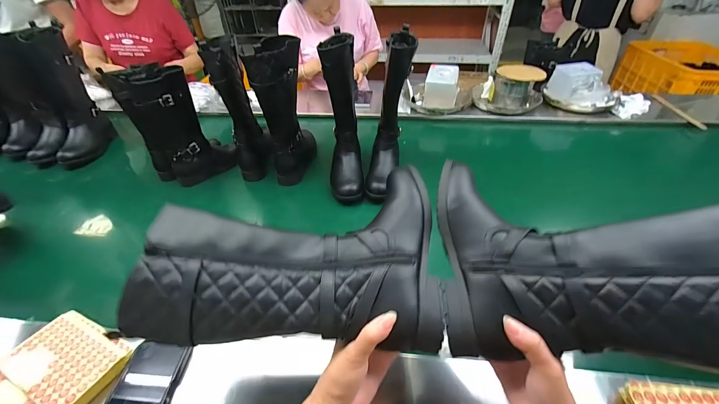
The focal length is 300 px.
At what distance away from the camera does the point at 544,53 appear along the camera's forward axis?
4.032ft

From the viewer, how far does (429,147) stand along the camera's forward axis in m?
1.18

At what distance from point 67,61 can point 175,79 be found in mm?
488

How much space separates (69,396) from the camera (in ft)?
1.30

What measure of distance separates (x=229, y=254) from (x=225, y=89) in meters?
0.49

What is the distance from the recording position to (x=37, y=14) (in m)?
1.36

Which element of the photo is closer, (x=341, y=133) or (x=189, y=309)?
(x=189, y=309)

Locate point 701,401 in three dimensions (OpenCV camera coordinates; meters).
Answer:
(0.427, 0.250, 0.380)

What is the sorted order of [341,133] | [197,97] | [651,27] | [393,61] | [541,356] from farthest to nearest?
[651,27] > [197,97] > [341,133] > [393,61] > [541,356]

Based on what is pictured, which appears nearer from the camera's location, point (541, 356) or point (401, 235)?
point (541, 356)

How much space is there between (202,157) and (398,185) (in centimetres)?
64.3

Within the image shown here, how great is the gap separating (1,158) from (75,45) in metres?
0.68

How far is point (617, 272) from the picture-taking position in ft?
0.99

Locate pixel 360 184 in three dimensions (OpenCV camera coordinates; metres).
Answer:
(0.002, -0.046, 0.777)

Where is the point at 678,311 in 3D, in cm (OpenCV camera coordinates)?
(29.0, 10.0, 27.7)

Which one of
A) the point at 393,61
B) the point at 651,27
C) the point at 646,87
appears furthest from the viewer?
the point at 651,27

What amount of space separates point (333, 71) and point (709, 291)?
0.66 metres

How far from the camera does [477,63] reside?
7.137 ft

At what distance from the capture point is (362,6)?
1264mm

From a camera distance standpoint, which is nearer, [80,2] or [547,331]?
[547,331]

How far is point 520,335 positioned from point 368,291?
0.501 ft

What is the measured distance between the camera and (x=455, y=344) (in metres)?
0.32

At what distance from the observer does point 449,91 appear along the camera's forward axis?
3.513 ft
